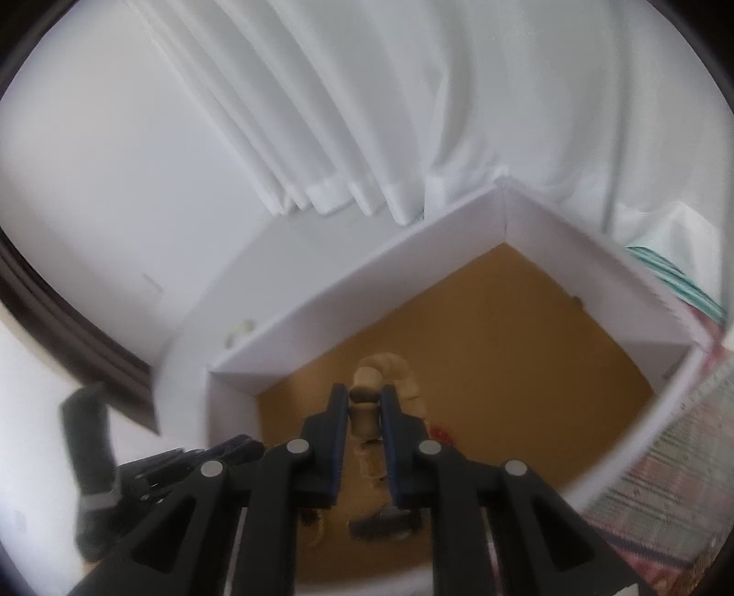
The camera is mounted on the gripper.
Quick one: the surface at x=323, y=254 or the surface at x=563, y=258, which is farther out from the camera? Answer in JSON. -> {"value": "surface at x=323, y=254"}
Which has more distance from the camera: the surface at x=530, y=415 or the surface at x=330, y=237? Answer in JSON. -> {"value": "surface at x=330, y=237"}
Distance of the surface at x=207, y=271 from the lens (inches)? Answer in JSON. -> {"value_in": 30.3}
